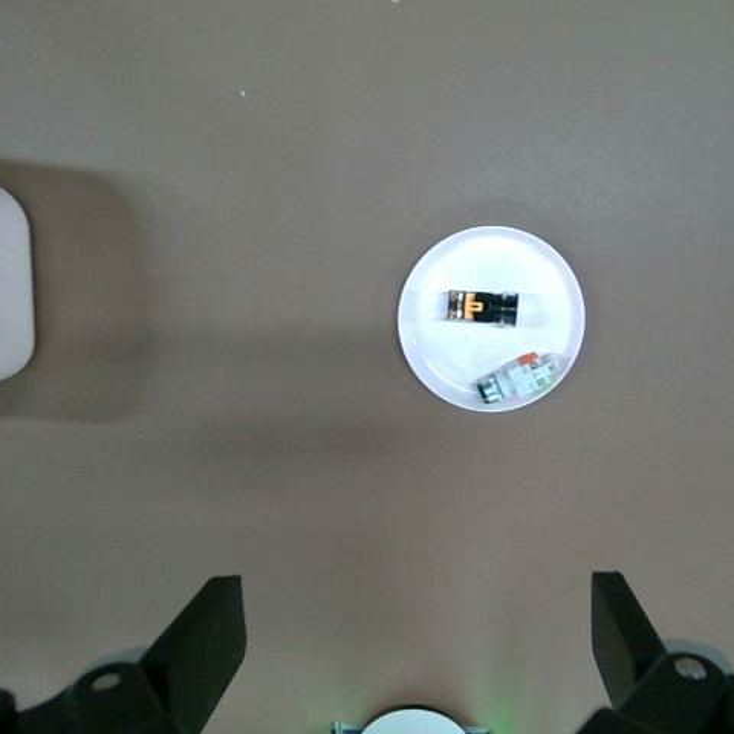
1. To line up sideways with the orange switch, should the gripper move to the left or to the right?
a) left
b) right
b) right
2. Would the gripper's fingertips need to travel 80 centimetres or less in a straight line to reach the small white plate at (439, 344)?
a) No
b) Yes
b) Yes
